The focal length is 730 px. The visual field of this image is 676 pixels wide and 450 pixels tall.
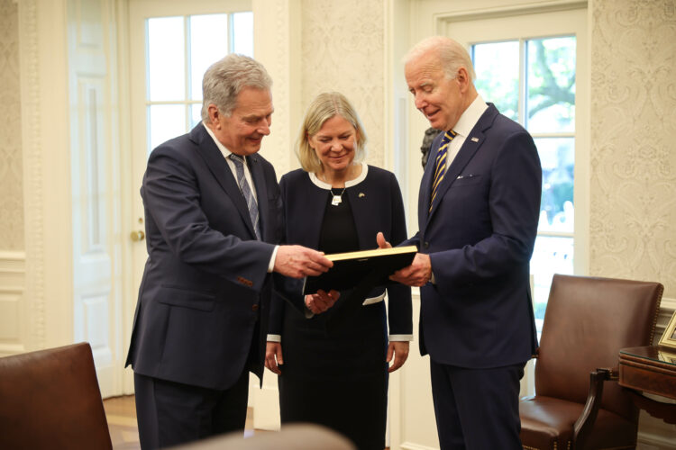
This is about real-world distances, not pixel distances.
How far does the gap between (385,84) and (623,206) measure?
1425mm

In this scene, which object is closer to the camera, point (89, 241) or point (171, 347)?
point (171, 347)

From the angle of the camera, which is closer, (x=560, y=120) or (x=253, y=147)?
(x=253, y=147)

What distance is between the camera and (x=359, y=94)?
4.13m

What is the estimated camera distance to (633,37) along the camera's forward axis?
3312mm

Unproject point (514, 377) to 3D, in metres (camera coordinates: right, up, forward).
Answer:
(0.52, -0.45, 2.14)

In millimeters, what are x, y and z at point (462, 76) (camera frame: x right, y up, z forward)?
(382, 454, 2221)

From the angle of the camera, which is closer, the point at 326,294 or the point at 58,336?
the point at 326,294

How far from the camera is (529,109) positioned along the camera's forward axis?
385 cm

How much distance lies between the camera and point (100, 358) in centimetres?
500

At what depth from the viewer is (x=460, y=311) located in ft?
7.11

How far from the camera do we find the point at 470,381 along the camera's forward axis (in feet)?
6.98

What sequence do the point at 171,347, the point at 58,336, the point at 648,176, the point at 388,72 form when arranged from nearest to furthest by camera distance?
the point at 171,347
the point at 648,176
the point at 388,72
the point at 58,336

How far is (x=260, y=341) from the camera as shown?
2.17 metres

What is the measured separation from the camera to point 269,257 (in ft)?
6.63

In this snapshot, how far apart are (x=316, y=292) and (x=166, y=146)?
2.09ft

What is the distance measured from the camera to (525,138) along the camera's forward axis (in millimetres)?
2098

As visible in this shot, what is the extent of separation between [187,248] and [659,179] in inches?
90.8

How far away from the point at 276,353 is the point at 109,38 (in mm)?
3263

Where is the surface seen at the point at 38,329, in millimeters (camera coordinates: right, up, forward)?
(-2040, -715, 4938)

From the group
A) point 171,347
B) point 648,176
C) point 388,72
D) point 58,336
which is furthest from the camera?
point 58,336

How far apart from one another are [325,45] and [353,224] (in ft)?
6.63

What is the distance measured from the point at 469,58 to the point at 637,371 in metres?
1.40
